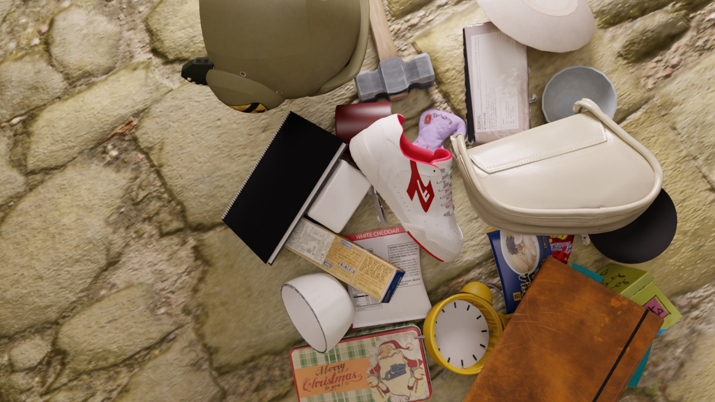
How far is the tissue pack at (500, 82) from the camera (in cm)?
77.0
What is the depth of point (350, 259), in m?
0.734
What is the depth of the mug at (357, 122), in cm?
78.0
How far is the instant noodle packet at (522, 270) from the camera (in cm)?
74.2
